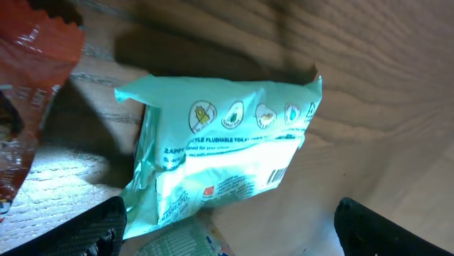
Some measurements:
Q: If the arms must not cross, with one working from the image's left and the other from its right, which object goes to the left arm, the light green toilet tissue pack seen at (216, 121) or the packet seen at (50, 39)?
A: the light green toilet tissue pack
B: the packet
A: B
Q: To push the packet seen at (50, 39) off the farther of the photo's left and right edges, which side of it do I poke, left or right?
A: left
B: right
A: A
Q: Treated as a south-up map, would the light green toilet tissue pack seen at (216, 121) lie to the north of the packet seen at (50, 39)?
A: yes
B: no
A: A
